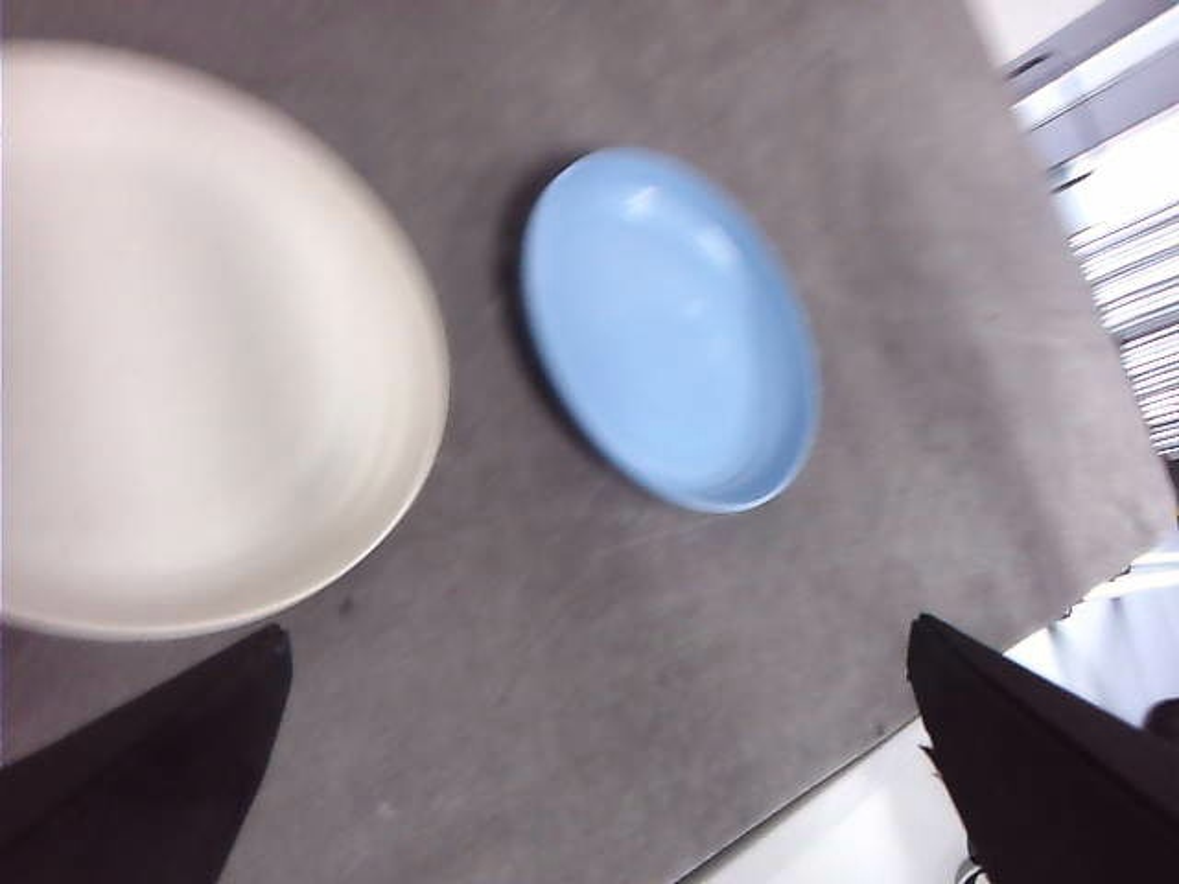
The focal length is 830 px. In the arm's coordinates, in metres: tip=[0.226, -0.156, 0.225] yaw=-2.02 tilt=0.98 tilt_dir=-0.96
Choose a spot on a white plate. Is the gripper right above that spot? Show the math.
White plate: pixel (227, 345)
Going straight down, the gripper lands at: (231, 759)
Error right in the image ≈ -0.030 m
Error up in the image ≈ 0.142 m
Image right, in the arm's axes = (cos(yaw), sin(yaw)) = (cos(-2.02), sin(-2.02)) = (-0.434, -0.901)
Image up, in the arm's axes = (-sin(yaw), cos(yaw)) = (0.901, -0.434)
Move = error right * image right + error up * image up = -0.030 * (-0.434, -0.901) + 0.142 * (0.901, -0.434) = (0.141, -0.035) m
Target = tip + move = (0.226, -0.156) + (0.141, -0.035) = (0.367, -0.191) m
Length of the move = sqrt(0.141^2 + (-0.035)^2) = 0.145 m
Lined up (within 0.02 m)? 0.145 >= 0.02, so no
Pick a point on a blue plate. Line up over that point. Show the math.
Blue plate: pixel (665, 317)
Going straight down, the gripper lands at: (231, 759)
Error right in the image ≈ 0.179 m
Error up in the image ≈ 0.234 m
Image right, in the arm's axes = (cos(yaw), sin(yaw)) = (cos(-2.02), sin(-2.02)) = (-0.434, -0.901)
Image up, in the arm's axes = (-sin(yaw), cos(yaw)) = (0.901, -0.434)
Move = error right * image right + error up * image up = 0.179 * (-0.434, -0.901) + 0.234 * (0.901, -0.434) = (0.133, -0.263) m
Target = tip + move = (0.226, -0.156) + (0.133, -0.263) = (0.359, -0.419) m
Length of the move = sqrt(0.133^2 + (-0.263)^2) = 0.295 m
Already lined up (within 0.02 m)? 0.295 >= 0.02, so no
